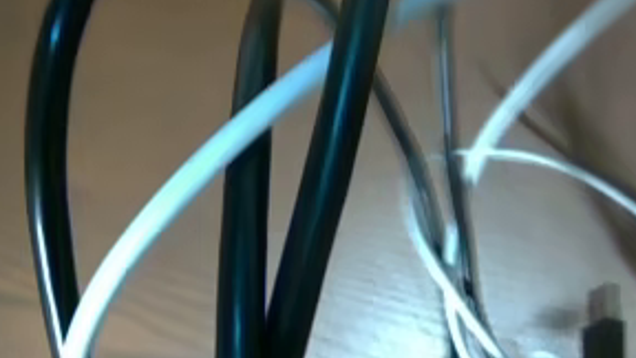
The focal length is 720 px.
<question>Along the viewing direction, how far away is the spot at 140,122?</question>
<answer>approximately 0.341 m</answer>
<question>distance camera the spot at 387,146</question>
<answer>approximately 0.291 m</answer>
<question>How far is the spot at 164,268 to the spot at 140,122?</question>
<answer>approximately 0.072 m</answer>
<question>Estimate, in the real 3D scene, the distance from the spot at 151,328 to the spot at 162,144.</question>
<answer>approximately 0.094 m</answer>
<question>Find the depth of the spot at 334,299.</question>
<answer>approximately 0.308 m</answer>
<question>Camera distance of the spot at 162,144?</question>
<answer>approximately 0.336 m</answer>
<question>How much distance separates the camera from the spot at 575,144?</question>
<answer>approximately 0.262 m</answer>
